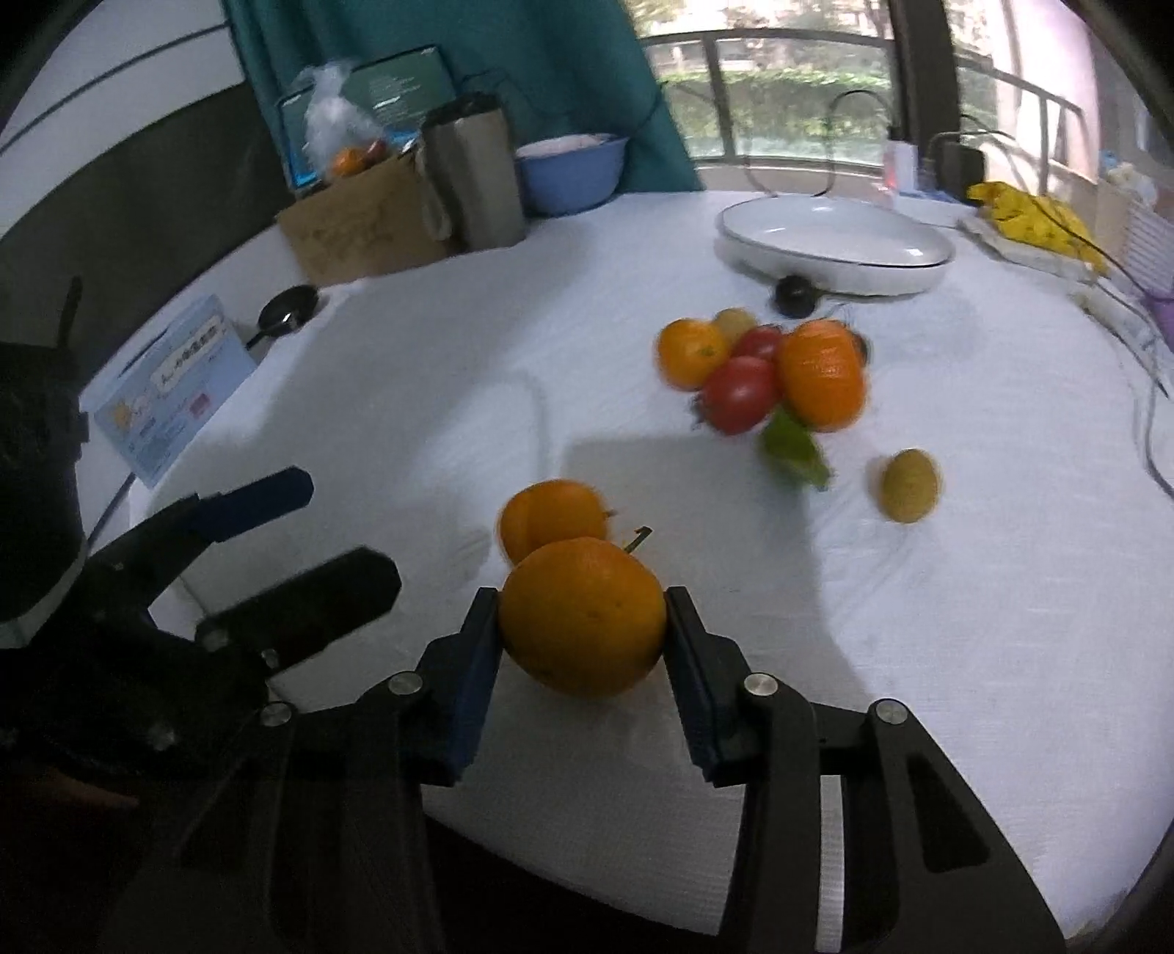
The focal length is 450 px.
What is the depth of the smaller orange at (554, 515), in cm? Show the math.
True span ≈ 3.7 cm
Edges: (497, 532), (604, 501)
Span in pixels = √((604 − 497)² + (532 − 501)²) = 111 px
Depth = focal length × true span ÷ span in pixels = 450 × 3.7 ÷ 111 = 15.0 cm
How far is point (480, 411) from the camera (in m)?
0.230
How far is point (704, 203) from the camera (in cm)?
40.9
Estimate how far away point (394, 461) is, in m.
0.219
